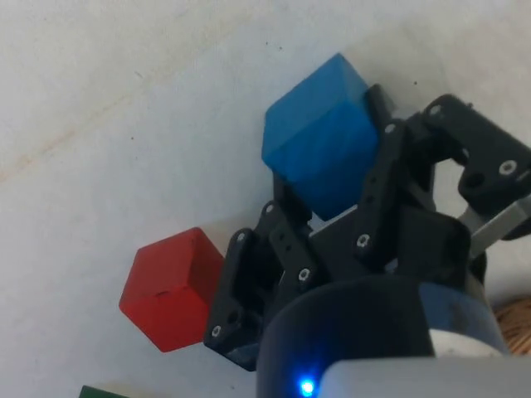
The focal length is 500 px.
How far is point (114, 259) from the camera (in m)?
0.341
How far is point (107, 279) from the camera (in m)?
0.354
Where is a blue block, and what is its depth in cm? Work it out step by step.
Pixel: (319, 144)
Edge pixels: (284, 178), (366, 112)
Apparent size = √((366 − 284)² + (178 − 112)²) = 105 px
Physical size ≈ 4.9 cm
Depth = focal length × physical size ÷ apparent size = 500 × 4.9 ÷ 105 = 23.3 cm
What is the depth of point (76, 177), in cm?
30.1
